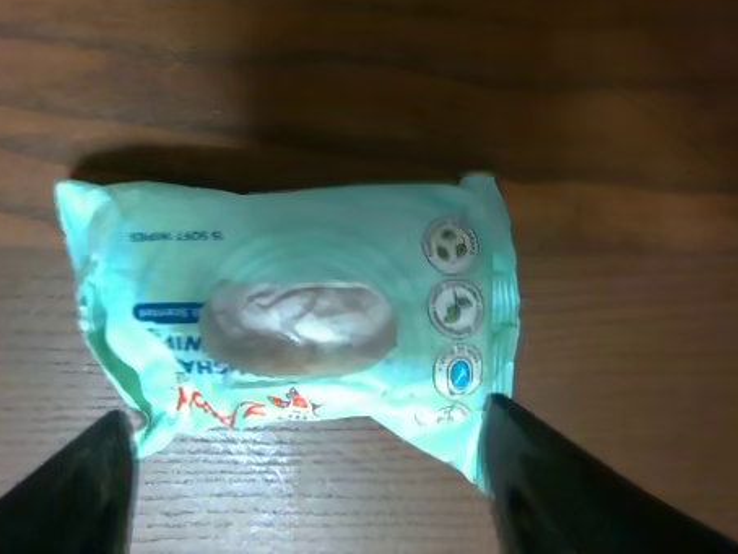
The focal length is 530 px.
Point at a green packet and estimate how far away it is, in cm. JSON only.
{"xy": [386, 255], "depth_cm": 12.6}
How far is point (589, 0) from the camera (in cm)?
14.3
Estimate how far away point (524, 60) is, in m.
0.146
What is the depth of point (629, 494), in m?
0.061
